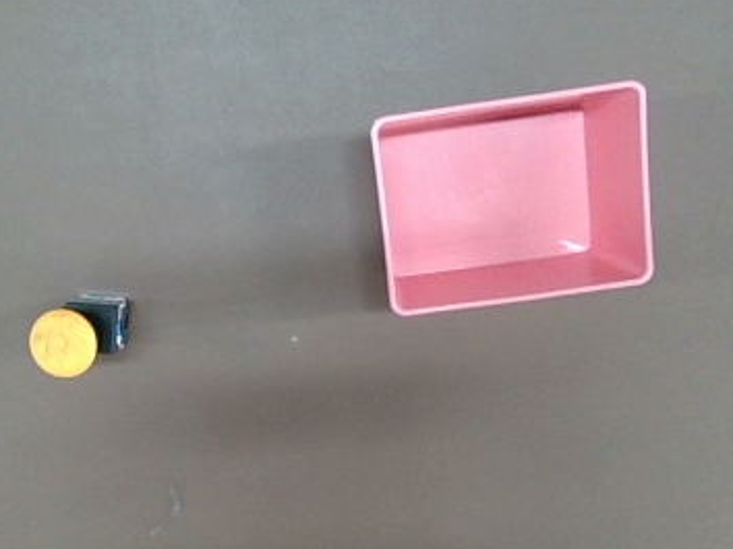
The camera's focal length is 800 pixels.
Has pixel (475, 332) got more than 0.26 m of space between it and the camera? yes
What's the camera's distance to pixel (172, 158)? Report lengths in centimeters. 49.3 cm
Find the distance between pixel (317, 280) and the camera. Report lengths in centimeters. 51.3 cm
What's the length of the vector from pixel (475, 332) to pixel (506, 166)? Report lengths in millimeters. 106 mm
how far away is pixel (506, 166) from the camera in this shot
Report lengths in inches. 20.2 in
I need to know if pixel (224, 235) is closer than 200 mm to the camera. no
